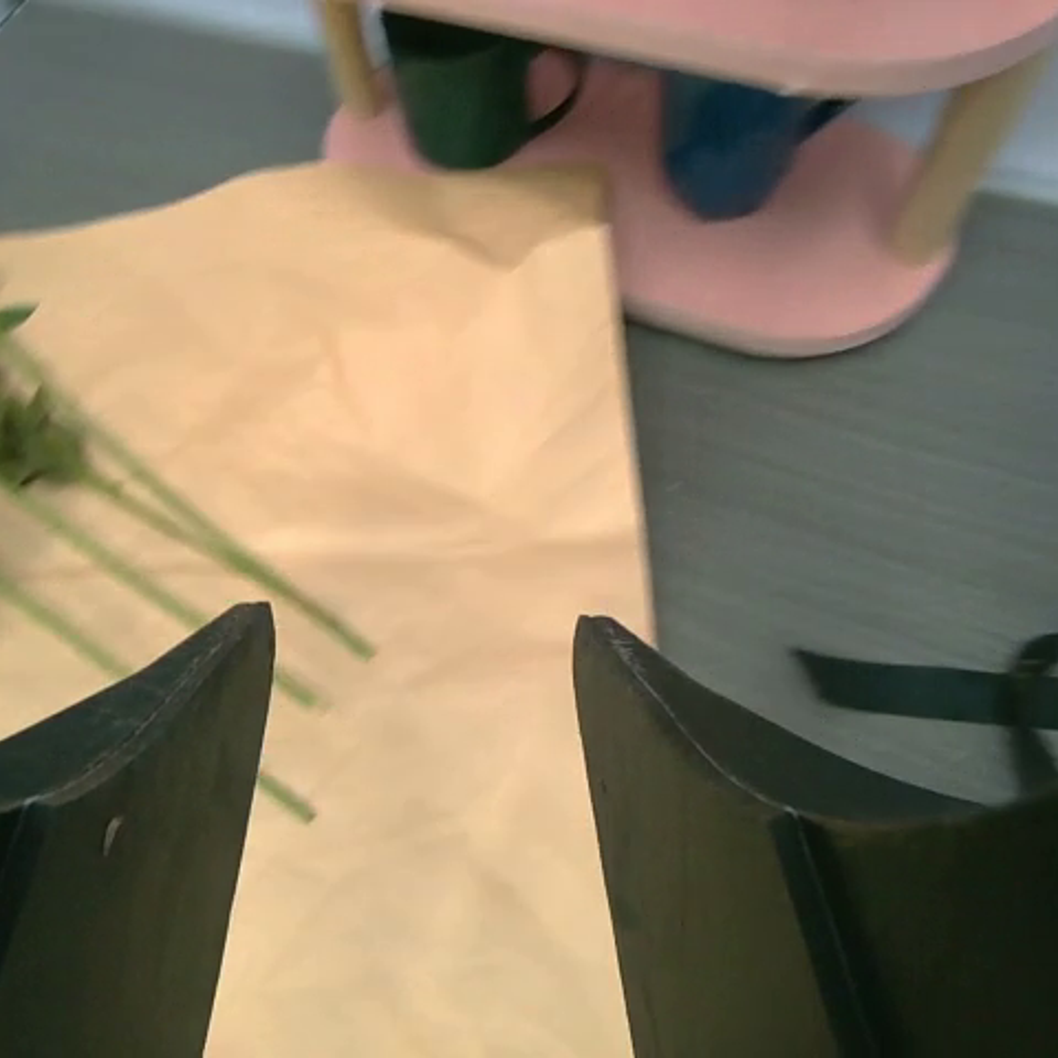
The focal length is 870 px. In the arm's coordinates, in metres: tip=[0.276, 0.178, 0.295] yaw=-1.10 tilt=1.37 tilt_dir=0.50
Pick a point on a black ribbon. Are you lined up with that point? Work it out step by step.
Black ribbon: pixel (1021, 699)
Spot straight below the gripper: (520, 858)
Error right in the picture ≈ 0.230 m
Error up in the picture ≈ 0.062 m
Picture right, in the arm's axes = (cos(yaw), sin(yaw)) = (cos(-1.10), sin(-1.10)) = (0.454, -0.891)
Picture up, in the arm's axes = (-sin(yaw), cos(yaw)) = (0.891, 0.454)
Move = error right * picture right + error up * picture up = 0.230 * (0.454, -0.891) + 0.062 * (0.891, 0.454) = (0.160, -0.177) m
Goal = tip + move = (0.276, 0.178) + (0.160, -0.177) = (0.436, 0.001) m
Length of the move = sqrt(0.160^2 + (-0.177)^2) = 0.239 m
Lined up (within 0.02 m)? 0.239 >= 0.02, so no
